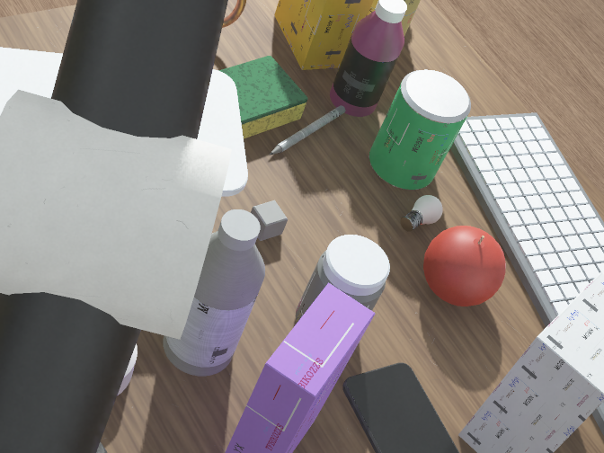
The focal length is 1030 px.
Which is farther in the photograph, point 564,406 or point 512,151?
point 512,151

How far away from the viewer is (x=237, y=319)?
2.699ft

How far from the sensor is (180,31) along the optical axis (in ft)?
0.895

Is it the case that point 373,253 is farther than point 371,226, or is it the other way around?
point 371,226

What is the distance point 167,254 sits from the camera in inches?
9.88

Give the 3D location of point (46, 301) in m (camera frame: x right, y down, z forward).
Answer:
(-0.065, 0.019, 0.259)

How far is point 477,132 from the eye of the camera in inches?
45.30

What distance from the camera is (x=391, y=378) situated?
92.0cm

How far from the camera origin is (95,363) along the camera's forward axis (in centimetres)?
26.8

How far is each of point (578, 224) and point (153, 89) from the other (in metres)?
0.898

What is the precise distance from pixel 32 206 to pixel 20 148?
0.015 metres

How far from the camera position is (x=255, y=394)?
2.402 feet

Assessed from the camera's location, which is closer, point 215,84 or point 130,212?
point 130,212

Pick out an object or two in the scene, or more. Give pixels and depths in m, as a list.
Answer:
- box [564, 372]: 0.790 m
- block [270, 219]: 0.977 m
- bottle [369, 59]: 1.078 m

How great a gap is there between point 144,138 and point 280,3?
3.152ft

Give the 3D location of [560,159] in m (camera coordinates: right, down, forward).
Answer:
(0.289, -0.075, 1.159)

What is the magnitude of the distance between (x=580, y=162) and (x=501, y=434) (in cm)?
188.2

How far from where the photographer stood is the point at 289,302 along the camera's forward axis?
0.954m
